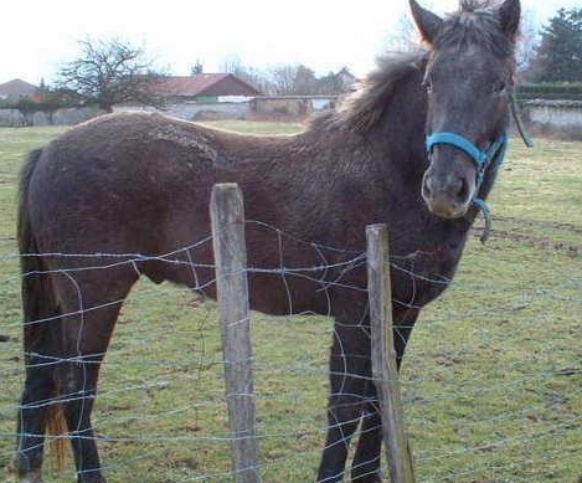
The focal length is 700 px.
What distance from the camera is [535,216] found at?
13.0 meters

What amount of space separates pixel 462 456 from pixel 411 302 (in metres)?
1.30

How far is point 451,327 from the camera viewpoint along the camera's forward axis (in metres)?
6.66

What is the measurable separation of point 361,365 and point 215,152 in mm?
1442

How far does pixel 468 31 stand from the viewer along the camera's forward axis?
134 inches

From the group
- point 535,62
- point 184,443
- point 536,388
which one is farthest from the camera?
point 535,62

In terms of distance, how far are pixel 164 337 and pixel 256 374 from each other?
124 centimetres

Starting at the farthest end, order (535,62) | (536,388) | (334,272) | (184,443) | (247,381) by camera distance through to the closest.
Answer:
(535,62) → (536,388) → (184,443) → (334,272) → (247,381)

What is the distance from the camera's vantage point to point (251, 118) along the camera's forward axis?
43.5 metres

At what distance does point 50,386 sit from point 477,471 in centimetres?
253

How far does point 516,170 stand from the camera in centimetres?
1963

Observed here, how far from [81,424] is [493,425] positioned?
265cm

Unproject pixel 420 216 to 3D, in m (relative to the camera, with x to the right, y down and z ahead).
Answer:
(0.65, -0.12, 3.52)

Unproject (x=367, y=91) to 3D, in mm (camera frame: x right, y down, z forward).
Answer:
(421, -823, 3842)

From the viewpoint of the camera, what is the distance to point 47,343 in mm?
4167

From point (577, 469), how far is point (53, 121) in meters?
43.6

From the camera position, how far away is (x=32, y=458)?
3.89 m

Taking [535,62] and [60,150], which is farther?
[535,62]

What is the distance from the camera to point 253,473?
2.84m

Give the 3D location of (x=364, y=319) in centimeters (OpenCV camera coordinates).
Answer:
(37, 39, 350)

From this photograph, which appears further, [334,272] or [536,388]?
[536,388]

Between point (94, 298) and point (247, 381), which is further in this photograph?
point (94, 298)

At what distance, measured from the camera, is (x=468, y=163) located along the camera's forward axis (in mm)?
3134
